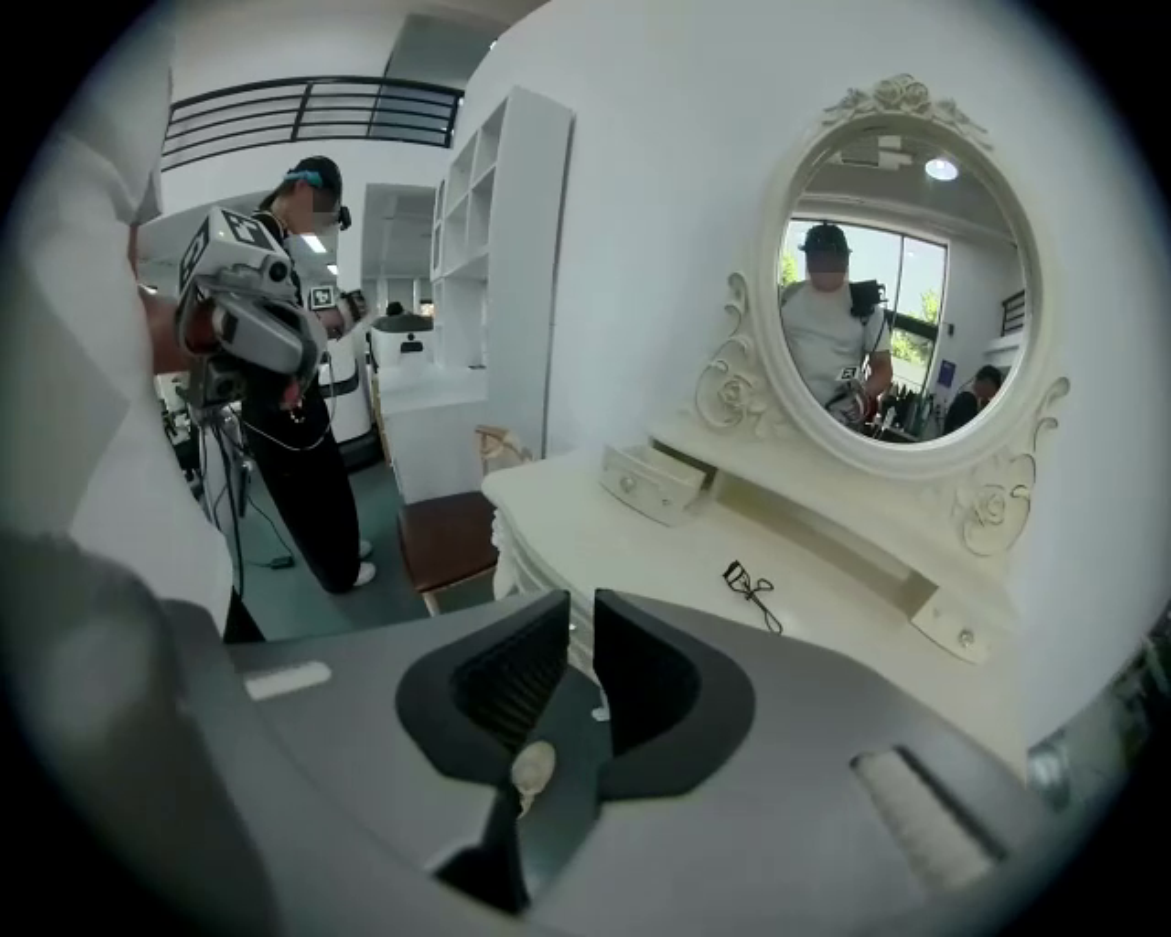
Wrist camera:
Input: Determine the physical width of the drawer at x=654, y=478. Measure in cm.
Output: around 18.5 cm
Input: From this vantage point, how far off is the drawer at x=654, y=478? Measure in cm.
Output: around 44.8 cm
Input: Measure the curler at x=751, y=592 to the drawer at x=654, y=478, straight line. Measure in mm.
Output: around 226 mm
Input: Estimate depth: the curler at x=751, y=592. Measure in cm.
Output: around 32.8 cm
